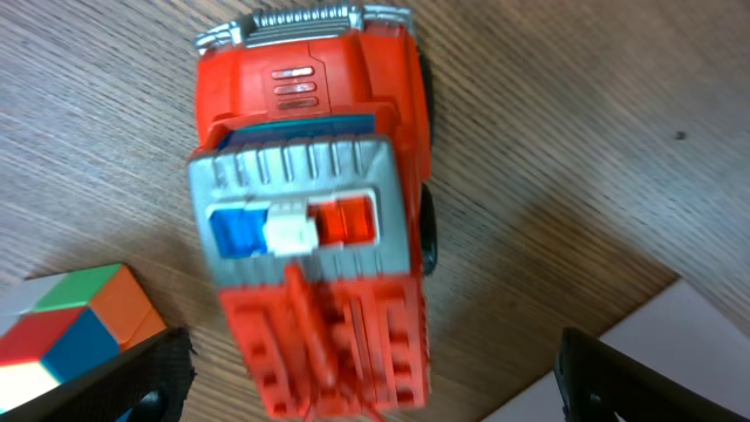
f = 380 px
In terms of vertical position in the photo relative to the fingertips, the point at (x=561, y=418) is further down.
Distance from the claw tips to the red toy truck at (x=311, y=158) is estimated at 5.0 centimetres.
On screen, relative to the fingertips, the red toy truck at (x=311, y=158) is higher.
